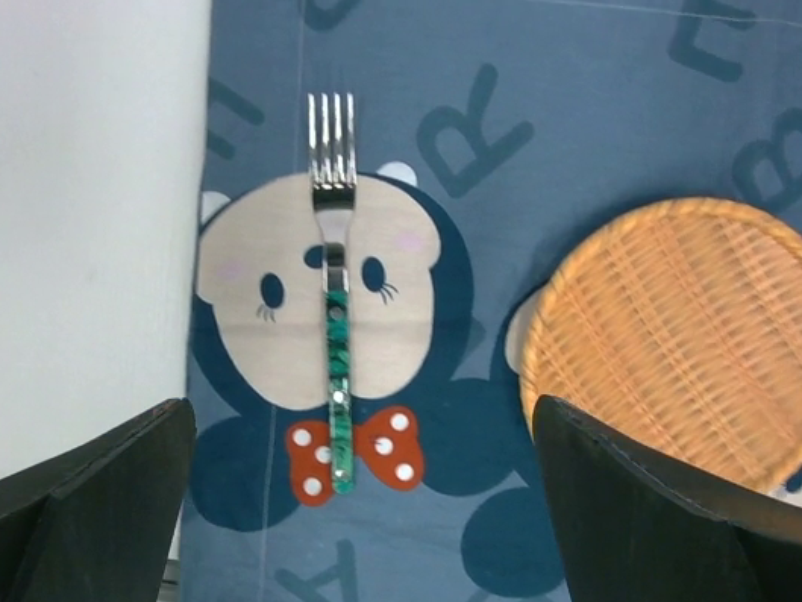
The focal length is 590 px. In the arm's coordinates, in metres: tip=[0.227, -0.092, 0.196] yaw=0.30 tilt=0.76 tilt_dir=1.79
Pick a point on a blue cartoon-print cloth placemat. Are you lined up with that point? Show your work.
Blue cartoon-print cloth placemat: at (534, 105)
Going straight down, the gripper lands at: (343, 336)
Offset right in the picture ≈ 0.103 m
Offset up in the picture ≈ 0.122 m
Picture right, in the arm's axes = (cos(yaw), sin(yaw)) = (cos(0.30), sin(0.30)) = (0.955, 0.296)
Picture up, in the arm's axes = (-sin(yaw), cos(yaw)) = (-0.296, 0.955)
Move = offset right × picture right + offset up × picture up = 0.103 × (0.955, 0.296) + 0.122 × (-0.296, 0.955) = (0.062, 0.147) m
Target = tip + move = (0.227, -0.092) + (0.062, 0.147) = (0.289, 0.055) m
Distance to move = √(0.062² + 0.147²) = 0.160 m
Lined up (within 0.02 m)? 0.160 ≥ 0.02, so no
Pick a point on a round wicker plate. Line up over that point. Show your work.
Round wicker plate: at (681, 328)
Going straight down, the gripper lands at: (343, 336)
Offset right in the picture ≈ 0.188 m
Offset up in the picture ≈ 0.002 m
Picture right, in the arm's axes = (cos(yaw), sin(yaw)) = (cos(0.30), sin(0.30)) = (0.955, 0.296)
Picture up, in the arm's axes = (-sin(yaw), cos(yaw)) = (-0.296, 0.955)
Move = offset right × picture right + offset up × picture up = 0.188 × (0.955, 0.296) + 0.002 × (-0.296, 0.955) = (0.179, 0.058) m
Target = tip + move = (0.227, -0.092) + (0.179, 0.058) = (0.406, -0.034) m
Distance to move = √(0.179² + 0.058²) = 0.188 m
Lined up to begin with (within 0.02 m)? 0.188 ≥ 0.02, so no
